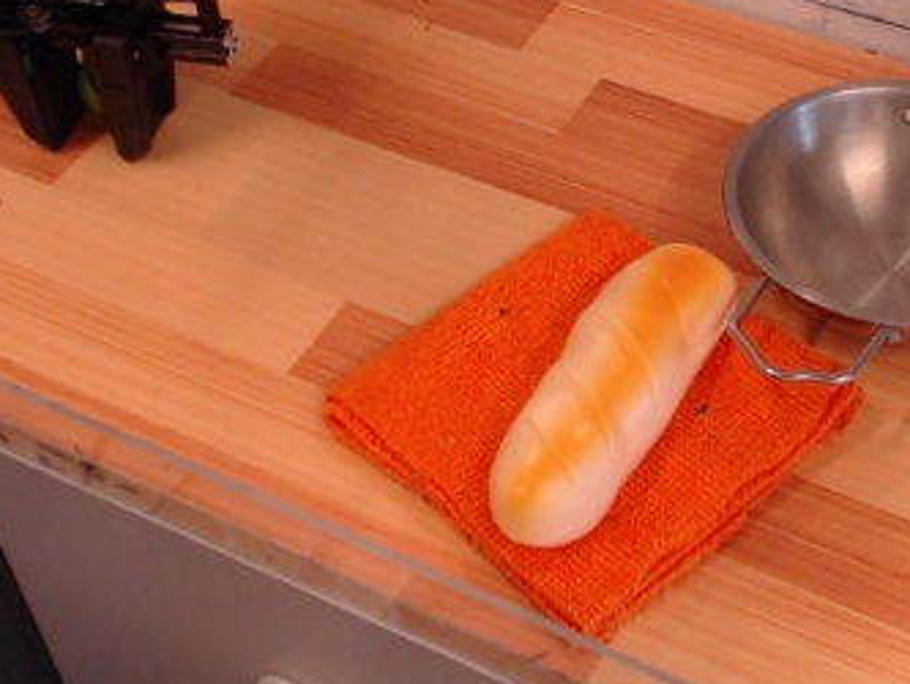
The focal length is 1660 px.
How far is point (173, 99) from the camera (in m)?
0.53
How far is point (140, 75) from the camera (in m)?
0.49
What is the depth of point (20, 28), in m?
0.50
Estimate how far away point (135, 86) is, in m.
0.49
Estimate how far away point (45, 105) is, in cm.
51.7
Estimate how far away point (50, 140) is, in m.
0.52
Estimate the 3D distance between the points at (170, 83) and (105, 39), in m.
0.04
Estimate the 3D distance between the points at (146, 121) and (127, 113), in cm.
0.6
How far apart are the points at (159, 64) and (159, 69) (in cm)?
1.8
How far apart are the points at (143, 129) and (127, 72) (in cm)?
2.5
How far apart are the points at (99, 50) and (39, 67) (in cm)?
3.9
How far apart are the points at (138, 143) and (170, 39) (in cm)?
4.2
